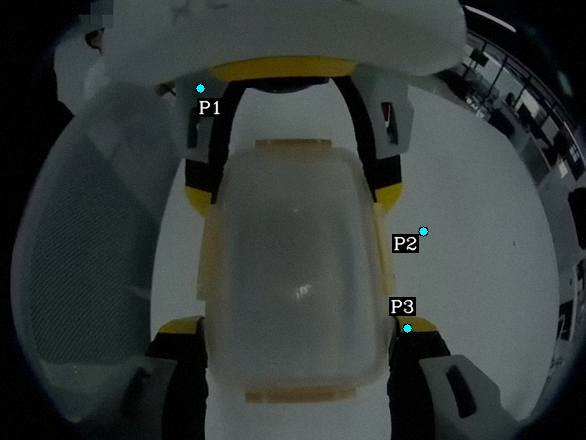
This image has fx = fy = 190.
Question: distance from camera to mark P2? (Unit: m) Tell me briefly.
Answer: 0.199 m or so.

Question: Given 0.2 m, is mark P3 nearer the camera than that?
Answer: yes

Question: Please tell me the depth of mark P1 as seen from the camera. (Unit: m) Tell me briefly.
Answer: The camera is 0.061 m from mark P1.

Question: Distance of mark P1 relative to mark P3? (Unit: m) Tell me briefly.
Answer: About 0.151 m, straight-line.

